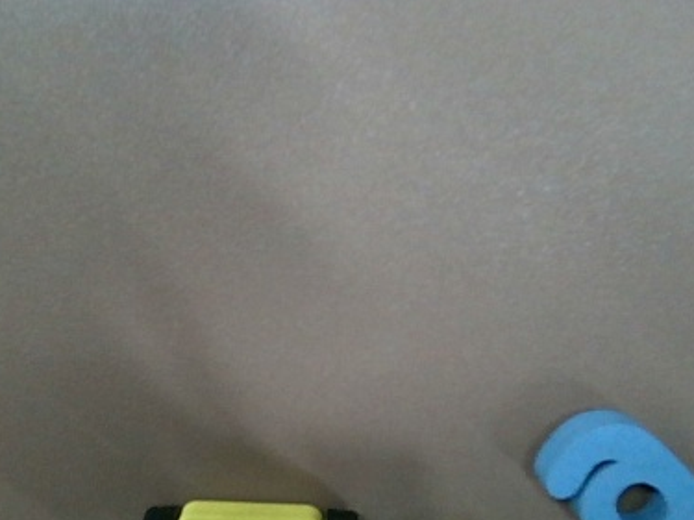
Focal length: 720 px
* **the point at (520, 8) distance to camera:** 13.9 cm
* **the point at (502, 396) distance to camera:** 15.0 cm
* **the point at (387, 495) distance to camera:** 15.2 cm
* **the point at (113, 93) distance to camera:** 13.8 cm
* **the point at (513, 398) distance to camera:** 15.0 cm
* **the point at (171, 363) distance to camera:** 14.6 cm
